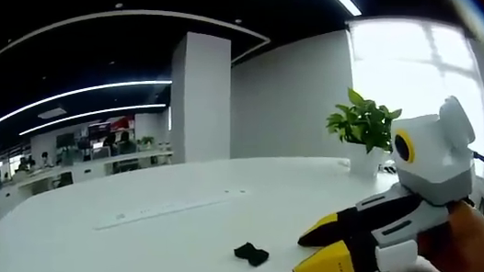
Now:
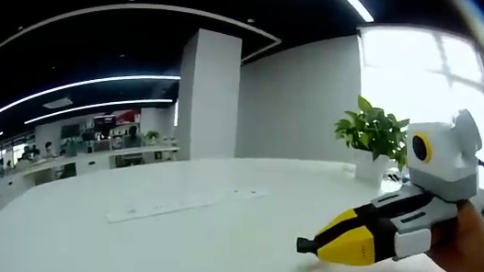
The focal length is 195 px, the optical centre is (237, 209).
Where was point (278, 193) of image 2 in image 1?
[271, 191]
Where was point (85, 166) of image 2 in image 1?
[81, 175]
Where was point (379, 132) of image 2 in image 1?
[372, 124]
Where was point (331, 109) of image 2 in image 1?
[323, 105]
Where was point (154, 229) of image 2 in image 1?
[147, 232]
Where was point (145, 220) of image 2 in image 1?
[139, 224]
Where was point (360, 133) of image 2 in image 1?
[352, 127]
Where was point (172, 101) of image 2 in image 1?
[165, 105]
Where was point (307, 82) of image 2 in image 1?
[299, 79]
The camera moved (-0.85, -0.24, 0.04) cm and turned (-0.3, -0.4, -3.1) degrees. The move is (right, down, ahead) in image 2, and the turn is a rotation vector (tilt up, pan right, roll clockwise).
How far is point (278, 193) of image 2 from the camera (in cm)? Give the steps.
Match in image 1: (271, 191)
Lens distortion: small
With the camera's turn undone = (271, 191) rotated by (0.3, 0.4, 3.1) degrees = (273, 192)
Shift in x = 273 - 278 = -5 px, too small to triangulate
Estimated depth ≈ 38.0 cm
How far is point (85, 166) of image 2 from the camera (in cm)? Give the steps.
Match in image 1: (81, 175)
Lens distortion: too large to triangulate
Estimated depth ≈ 145.8 cm
